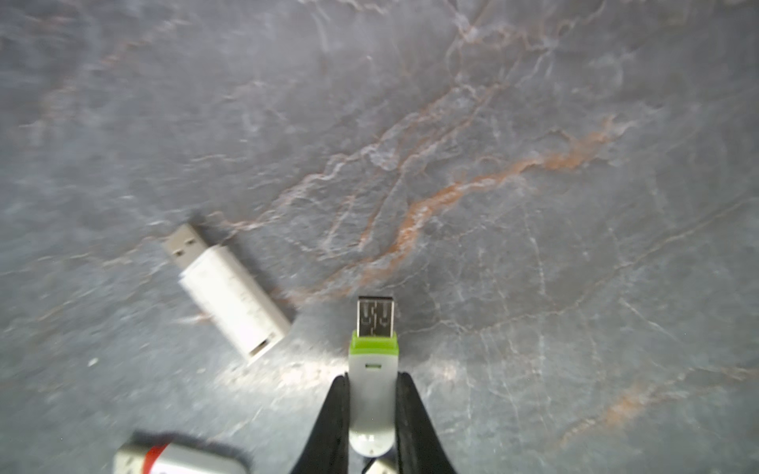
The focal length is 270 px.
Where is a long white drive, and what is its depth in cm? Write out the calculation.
Pixel: (229, 295)
Edge pixels: (174, 231), (275, 344)
Size in pixels = sqrt((275 - 174)**2 + (344 - 231)**2) = 152 px
Actual size ~ 5.4 cm
Depth = focal length * actual size / size in pixels = 270 * 5.4 / 152 = 9.6 cm
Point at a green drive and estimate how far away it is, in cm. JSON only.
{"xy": [373, 344], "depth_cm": 8.9}
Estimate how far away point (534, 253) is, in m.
0.100
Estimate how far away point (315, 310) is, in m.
0.106
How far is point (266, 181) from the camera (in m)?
0.099
